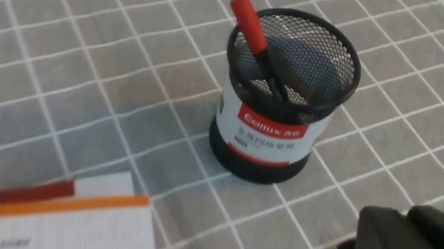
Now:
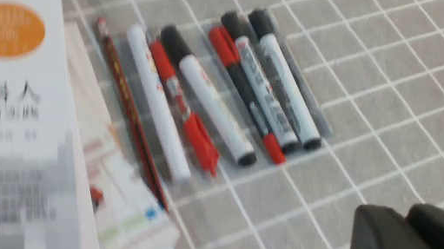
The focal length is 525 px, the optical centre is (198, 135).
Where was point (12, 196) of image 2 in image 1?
out of view
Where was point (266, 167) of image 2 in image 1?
out of view
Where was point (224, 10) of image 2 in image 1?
[343, 227]
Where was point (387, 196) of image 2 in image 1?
out of view
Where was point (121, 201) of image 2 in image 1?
out of view
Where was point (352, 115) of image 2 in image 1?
out of view
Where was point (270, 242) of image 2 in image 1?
out of view
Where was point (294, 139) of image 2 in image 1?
out of view
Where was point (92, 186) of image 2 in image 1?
out of view
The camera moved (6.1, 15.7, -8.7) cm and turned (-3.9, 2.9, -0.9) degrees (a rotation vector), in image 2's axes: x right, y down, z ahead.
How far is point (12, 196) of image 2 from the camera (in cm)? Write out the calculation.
Match in image 1: out of view, so can't triangulate
Estimated depth ≈ 29.4 cm
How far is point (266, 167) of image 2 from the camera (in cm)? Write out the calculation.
Match in image 1: out of view, so can't triangulate
Estimated depth ≈ 40.8 cm
